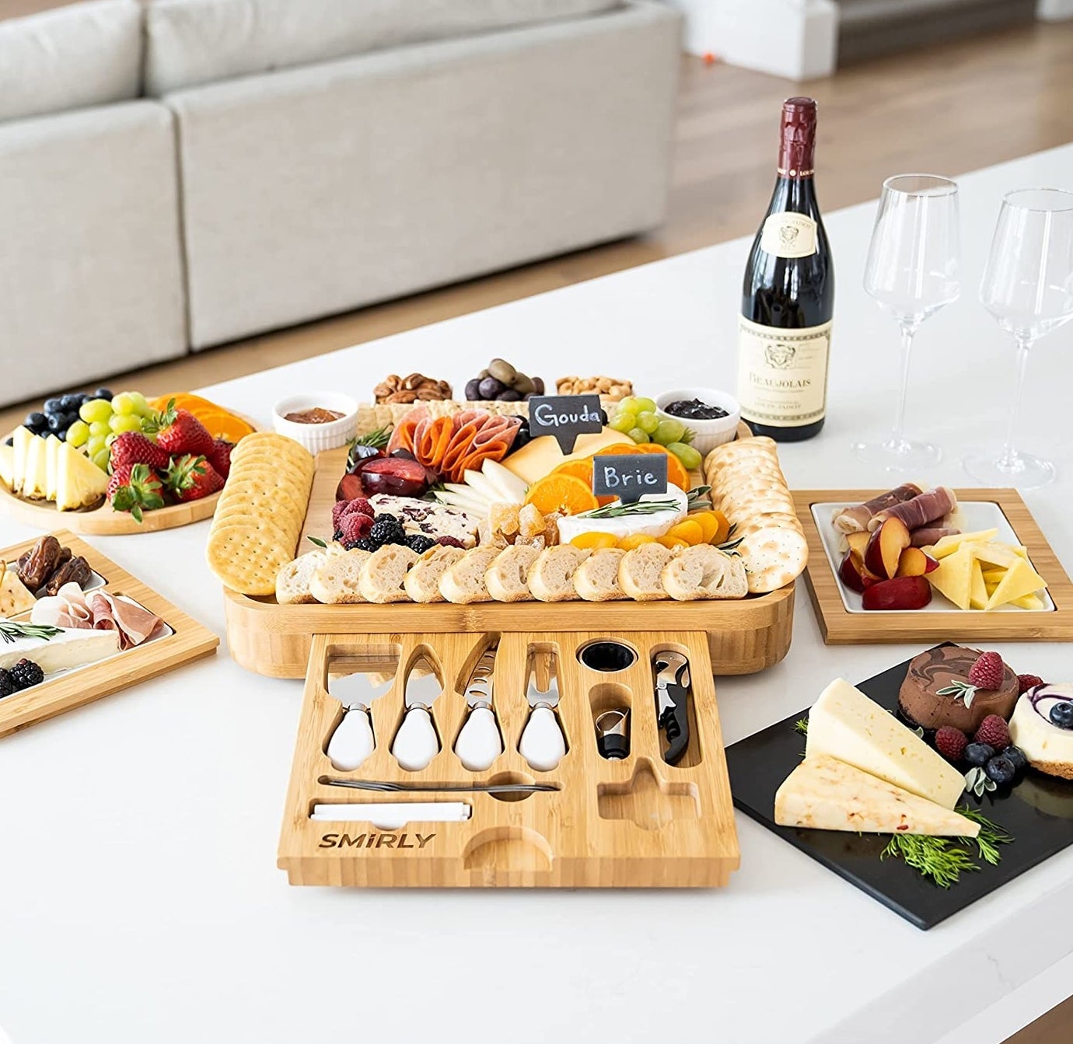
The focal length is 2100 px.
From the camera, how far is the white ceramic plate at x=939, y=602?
1.45 m.
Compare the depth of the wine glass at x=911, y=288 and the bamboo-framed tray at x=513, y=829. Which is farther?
The wine glass.
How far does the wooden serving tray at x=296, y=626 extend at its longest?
0.37 m.
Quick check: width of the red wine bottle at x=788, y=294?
0.07 m.
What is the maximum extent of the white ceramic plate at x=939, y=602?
0.17 m.
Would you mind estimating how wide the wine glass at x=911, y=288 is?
0.07 m.
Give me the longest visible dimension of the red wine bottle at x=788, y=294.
0.27 m.
